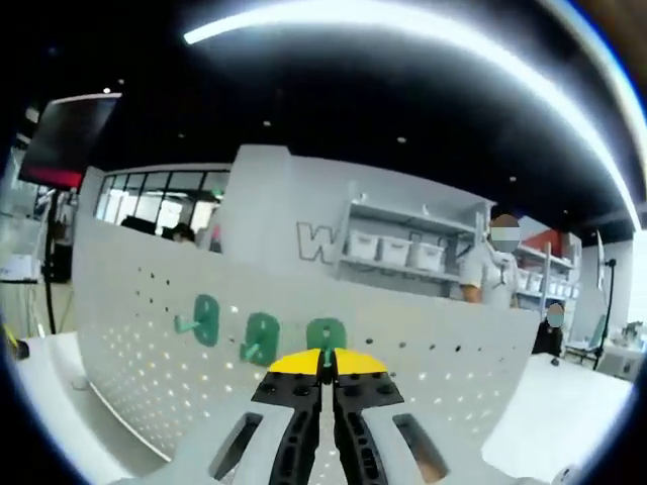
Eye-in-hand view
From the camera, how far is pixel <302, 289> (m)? Pixel <302, 289> sits about 0.147 metres away.
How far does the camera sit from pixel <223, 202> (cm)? Looks like 263.4 centimetres.
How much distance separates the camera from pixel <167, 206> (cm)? It's about 342.9 centimetres away.
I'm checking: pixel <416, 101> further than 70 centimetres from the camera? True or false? true
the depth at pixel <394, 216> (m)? Approximately 2.225 metres.
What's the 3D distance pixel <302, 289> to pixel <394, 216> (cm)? Around 224.2 centimetres.
